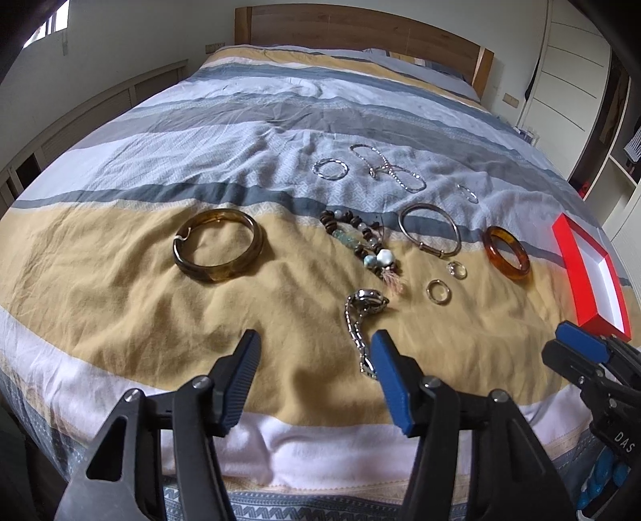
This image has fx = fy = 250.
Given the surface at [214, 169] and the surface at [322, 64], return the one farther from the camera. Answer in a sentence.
Between the surface at [214, 169] and the surface at [322, 64], the more distant from the lens is the surface at [322, 64].
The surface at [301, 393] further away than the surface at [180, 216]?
nope
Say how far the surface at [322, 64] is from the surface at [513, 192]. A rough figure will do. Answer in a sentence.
From the surface at [322, 64] to the surface at [513, 192] it is 1.14 m.
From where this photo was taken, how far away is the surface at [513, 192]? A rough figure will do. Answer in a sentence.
Seen from the camera, the surface at [513, 192] lies at a depth of 0.32 m.
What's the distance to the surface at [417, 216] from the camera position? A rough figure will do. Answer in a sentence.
As far as I can tell, the surface at [417, 216] is 0.24 m from the camera.
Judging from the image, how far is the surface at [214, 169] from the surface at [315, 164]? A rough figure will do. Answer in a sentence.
The surface at [315, 164] lies at a distance from the surface at [214, 169] of about 0.12 m.
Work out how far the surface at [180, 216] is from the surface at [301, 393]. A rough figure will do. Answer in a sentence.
The 3D distance between the surface at [180, 216] and the surface at [301, 393] comes to 0.19 m.
